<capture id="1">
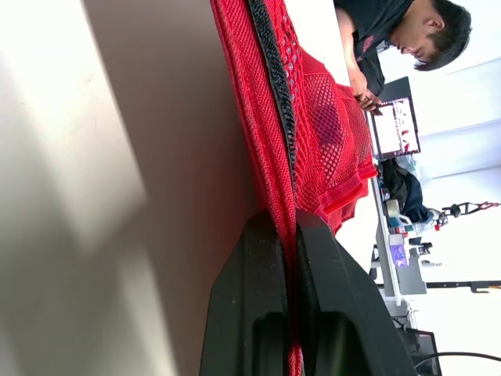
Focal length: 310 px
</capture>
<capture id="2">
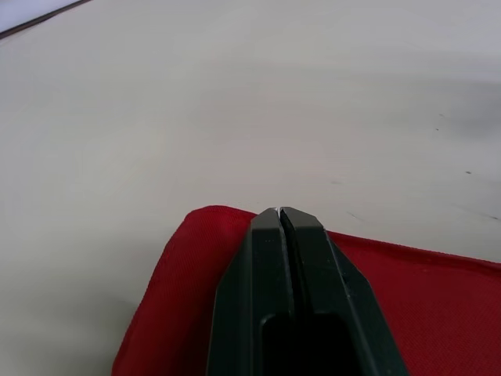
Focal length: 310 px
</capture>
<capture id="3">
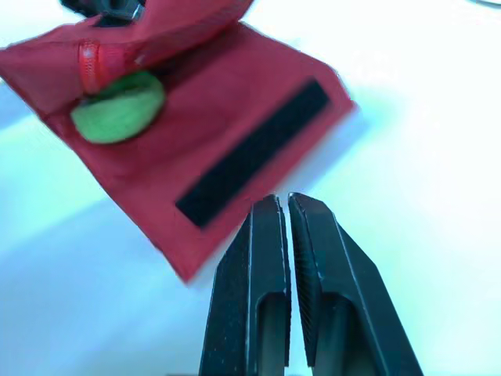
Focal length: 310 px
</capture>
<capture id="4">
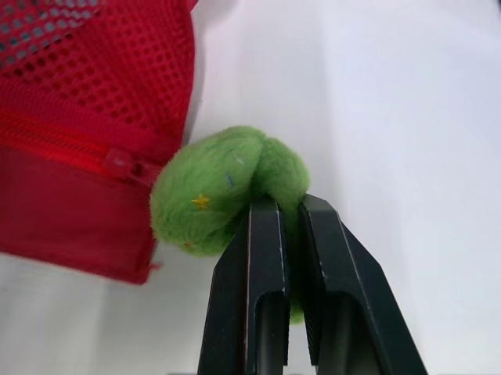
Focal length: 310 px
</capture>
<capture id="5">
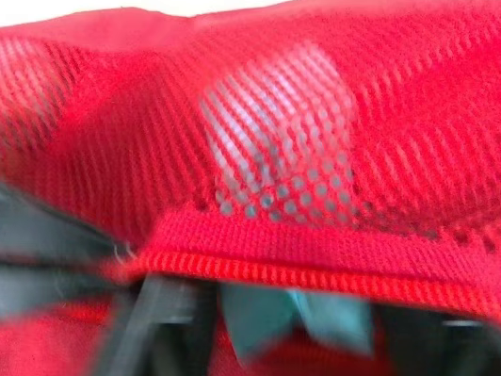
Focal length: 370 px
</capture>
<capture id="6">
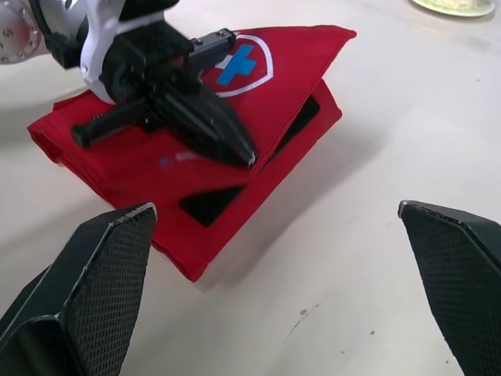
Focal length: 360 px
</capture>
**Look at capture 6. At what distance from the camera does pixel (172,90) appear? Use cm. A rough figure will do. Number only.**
21

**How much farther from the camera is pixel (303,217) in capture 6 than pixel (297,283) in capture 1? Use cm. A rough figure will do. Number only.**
18

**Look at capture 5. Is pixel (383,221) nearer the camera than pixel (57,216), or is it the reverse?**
pixel (57,216)

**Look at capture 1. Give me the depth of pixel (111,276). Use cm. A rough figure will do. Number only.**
8

